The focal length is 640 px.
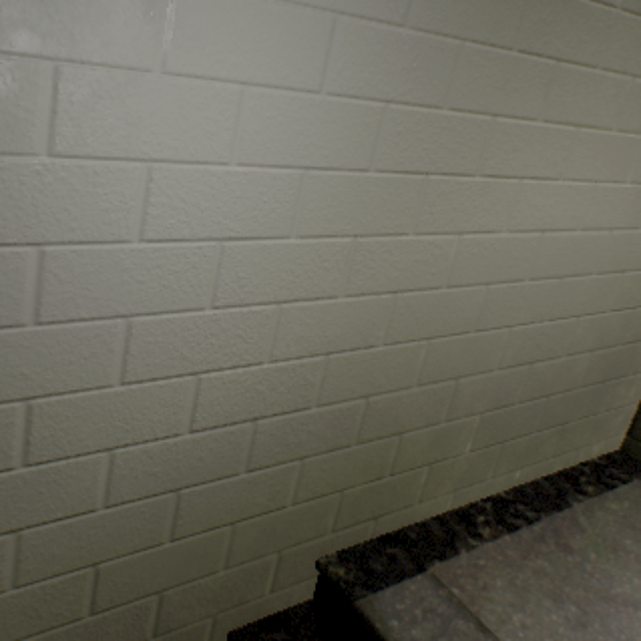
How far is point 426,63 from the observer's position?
153 centimetres

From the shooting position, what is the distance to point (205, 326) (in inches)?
57.4

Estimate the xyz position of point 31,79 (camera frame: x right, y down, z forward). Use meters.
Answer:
(-0.49, -0.40, 0.98)

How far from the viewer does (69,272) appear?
1.18m

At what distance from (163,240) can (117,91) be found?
321 millimetres

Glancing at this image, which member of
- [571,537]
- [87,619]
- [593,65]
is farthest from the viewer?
[571,537]

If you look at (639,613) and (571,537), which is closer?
(639,613)

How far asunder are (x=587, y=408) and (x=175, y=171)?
2.28 meters

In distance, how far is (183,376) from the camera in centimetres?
148

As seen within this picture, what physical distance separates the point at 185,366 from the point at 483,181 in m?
0.98

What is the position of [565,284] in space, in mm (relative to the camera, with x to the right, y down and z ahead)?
(817, -142, 2389)

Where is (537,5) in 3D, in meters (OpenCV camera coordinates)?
(0.54, -0.82, 1.68)

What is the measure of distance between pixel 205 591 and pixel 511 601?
98 centimetres

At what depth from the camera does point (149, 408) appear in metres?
1.46

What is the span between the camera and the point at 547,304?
237 centimetres

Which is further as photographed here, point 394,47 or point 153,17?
point 394,47

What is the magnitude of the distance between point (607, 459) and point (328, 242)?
87.3 inches

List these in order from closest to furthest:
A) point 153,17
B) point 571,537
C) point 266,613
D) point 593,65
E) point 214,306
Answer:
point 153,17 → point 214,306 → point 593,65 → point 266,613 → point 571,537

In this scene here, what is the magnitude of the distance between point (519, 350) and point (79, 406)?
5.21 ft

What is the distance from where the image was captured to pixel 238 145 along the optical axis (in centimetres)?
130

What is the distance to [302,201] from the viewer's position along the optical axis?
1.48m

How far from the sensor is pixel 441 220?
1817 millimetres

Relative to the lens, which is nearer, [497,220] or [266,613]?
[497,220]
